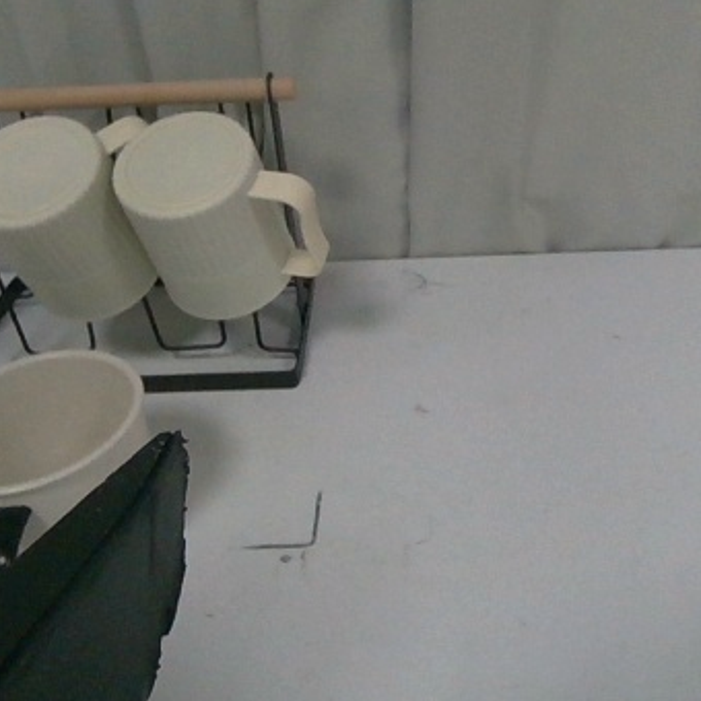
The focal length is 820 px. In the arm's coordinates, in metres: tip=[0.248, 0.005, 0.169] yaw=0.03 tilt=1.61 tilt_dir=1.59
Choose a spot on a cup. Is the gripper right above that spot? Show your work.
Cup: pixel (194, 186)
Where the gripper would land: below the picture
Error right in the picture ~ -0.126 m
Error up in the picture ~ 0.305 m
Picture right, in the arm's axes = (cos(yaw), sin(yaw)) = (cos(0.03), sin(0.03)) = (1.000, 0.030)
Picture up, in the arm's axes = (-sin(yaw), cos(yaw)) = (-0.030, 1.000)
Move = error right * picture right + error up * picture up = -0.126 * (1.000, 0.030) + 0.305 * (-0.030, 1.000) = (-0.135, 0.301) m
Target = tip + move = (0.248, 0.005) + (-0.135, 0.301) = (0.113, 0.306) m
Distance to move = sqrt((-0.135)**2 + 0.301**2) = 0.330 m
Lined up (within 0.02 m)? 0.330 >= 0.02, so no
